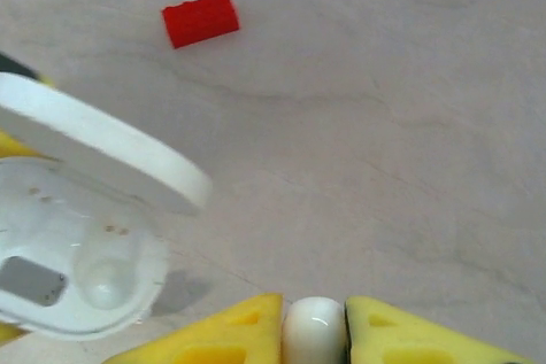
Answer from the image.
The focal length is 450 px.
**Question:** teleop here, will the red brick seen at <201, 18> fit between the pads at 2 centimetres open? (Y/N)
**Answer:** N

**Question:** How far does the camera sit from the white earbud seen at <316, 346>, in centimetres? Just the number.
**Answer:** 8.3

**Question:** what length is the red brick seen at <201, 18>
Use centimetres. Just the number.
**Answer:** 6.4

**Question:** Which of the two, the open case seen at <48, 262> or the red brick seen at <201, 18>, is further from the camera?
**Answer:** red brick

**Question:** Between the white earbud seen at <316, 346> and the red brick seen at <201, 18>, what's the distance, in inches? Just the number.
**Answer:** 14.3

